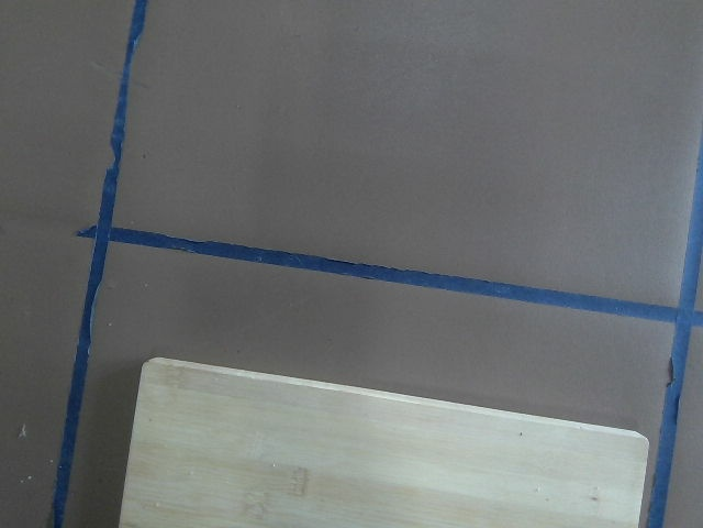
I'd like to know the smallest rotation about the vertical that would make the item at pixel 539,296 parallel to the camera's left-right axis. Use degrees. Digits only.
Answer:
8
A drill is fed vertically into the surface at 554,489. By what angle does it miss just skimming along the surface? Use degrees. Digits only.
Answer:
90
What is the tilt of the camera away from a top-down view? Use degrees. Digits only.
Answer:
4
